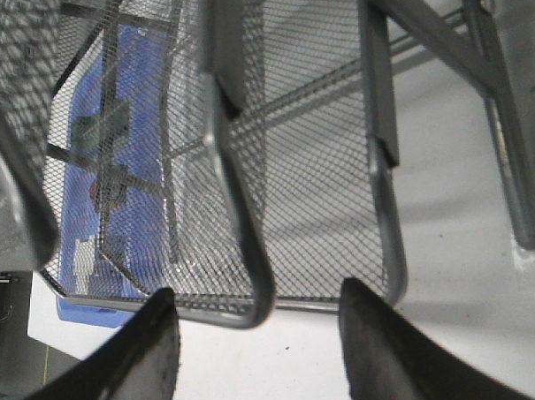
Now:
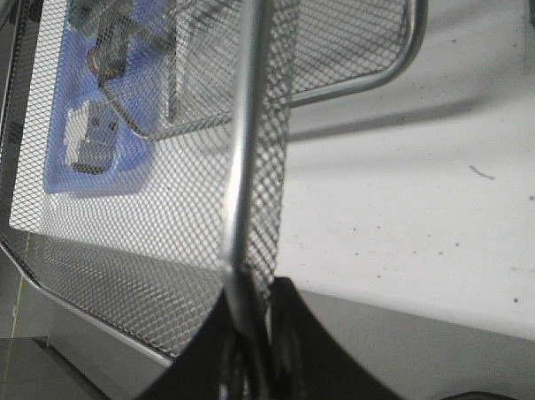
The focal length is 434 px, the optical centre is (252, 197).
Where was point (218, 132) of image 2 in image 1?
hidden
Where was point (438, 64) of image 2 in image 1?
[428, 257]
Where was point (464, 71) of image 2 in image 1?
[456, 271]
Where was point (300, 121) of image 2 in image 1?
[299, 288]
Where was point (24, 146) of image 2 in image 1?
[31, 317]
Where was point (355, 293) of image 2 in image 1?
out of view
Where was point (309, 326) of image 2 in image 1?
on the gripper
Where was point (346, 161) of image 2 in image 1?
hidden
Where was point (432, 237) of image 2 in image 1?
out of view
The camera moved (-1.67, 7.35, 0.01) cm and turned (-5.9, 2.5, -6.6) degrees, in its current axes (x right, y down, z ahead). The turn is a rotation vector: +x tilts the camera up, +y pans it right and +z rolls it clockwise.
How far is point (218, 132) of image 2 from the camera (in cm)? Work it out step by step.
Match in image 1: hidden, so can't triangulate
Depth by eye ≈ 25.7 cm
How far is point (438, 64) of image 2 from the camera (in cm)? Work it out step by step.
Match in image 1: (428, 257)
Lens distortion: small
Without the rotation = (428, 257) rotated by (5.9, -2.5, 6.6) degrees = (399, 230)
Parallax in y = 230 − 64 = 166 px
Pixels from centre = 230 − 197 = 33 px
Depth = (focal length × move down − pixels from centre × move ahead) ÷ parallax = (434 × 7.35 − 33 × 0.01) ÷ 166 = (3189.9 − 0.33) ÷ 166 = 3189.57 ÷ 166 = 19.2 cm
